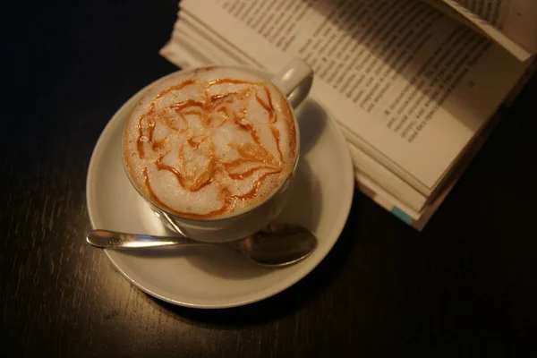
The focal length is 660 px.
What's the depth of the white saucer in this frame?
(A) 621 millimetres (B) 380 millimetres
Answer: B
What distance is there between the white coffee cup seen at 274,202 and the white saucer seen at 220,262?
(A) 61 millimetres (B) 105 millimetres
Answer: A
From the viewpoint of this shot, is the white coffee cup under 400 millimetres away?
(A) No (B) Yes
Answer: B
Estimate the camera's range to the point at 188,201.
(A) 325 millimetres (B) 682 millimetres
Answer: A
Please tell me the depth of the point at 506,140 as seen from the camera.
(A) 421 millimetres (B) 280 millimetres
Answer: A
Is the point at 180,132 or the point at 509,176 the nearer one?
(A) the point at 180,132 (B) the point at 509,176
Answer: A
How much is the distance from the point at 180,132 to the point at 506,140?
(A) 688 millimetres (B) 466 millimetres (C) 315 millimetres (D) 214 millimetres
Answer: D
